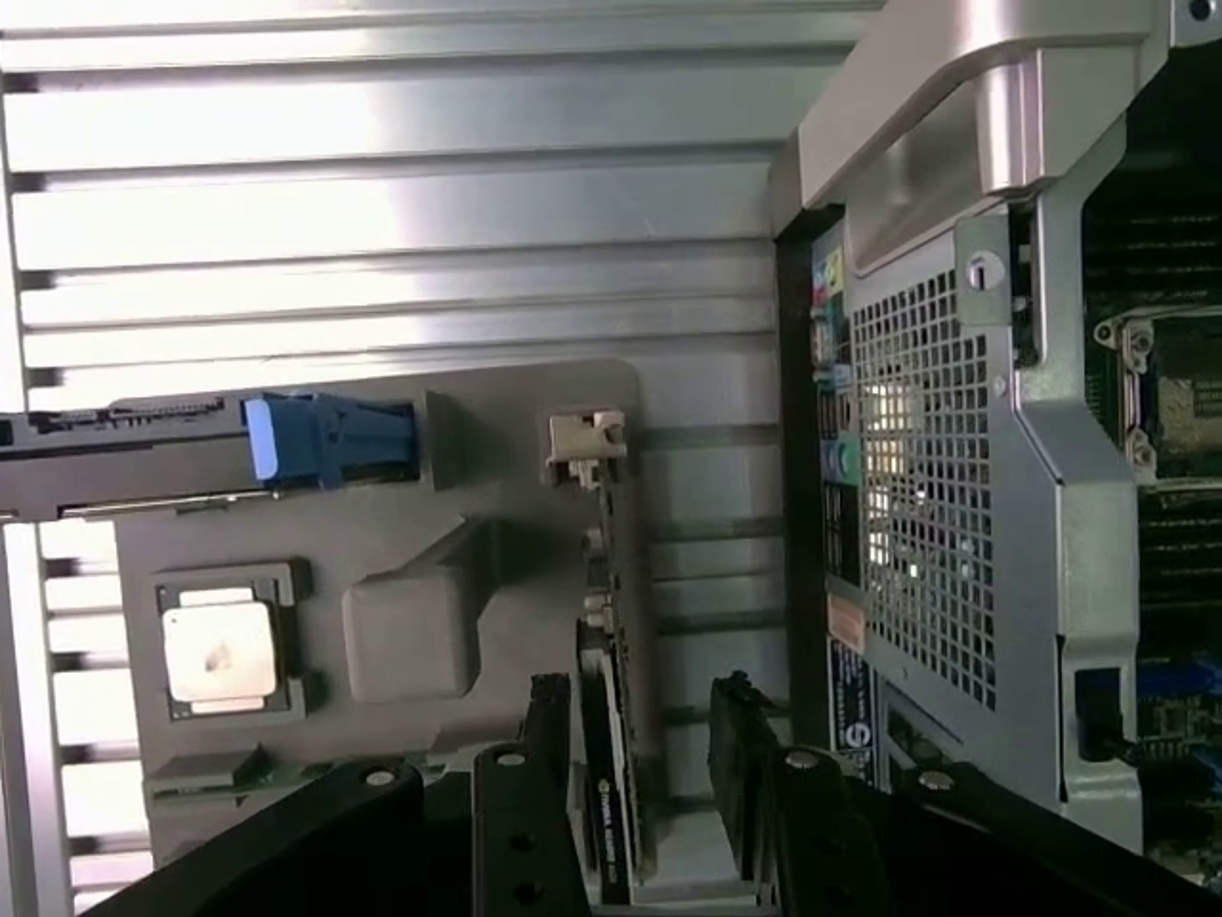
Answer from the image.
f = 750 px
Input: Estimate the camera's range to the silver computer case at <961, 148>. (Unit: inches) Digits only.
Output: 7.2
